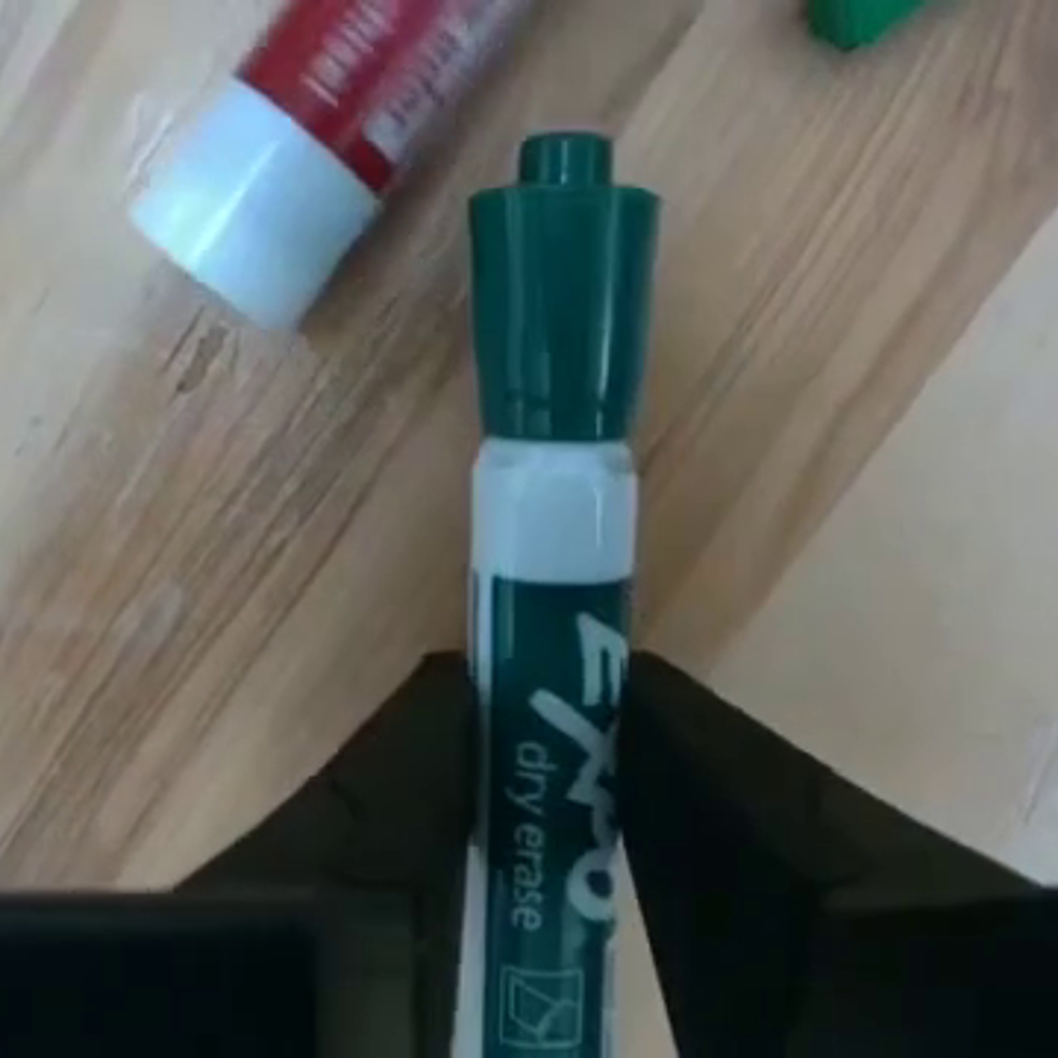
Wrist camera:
Query: For a two-finger grasp, how wide is the green cap at column 559, row 280 (cm)?
Result: 1.6 cm.
Query: Quick one: depth of the green cap at column 559, row 280?
A: 8.1 cm
B: 55.7 cm
C: 29.3 cm
D: 15.4 cm
Result: A
Query: What's the as-the-crow-flies distance from the white cap at column 312, row 148 to the green cap at column 559, row 280?
A: 2.5 cm
B: 5.4 cm
Result: A
Query: Estimate depth: the white cap at column 312, row 148.
A: 17.4 cm
B: 8.4 cm
C: 36.3 cm
D: 4.0 cm
Result: B
Query: Please tell me how long the green cap at column 559, row 280 is.
A: 2.6 cm
B: 6.4 cm
C: 4.1 cm
Result: A
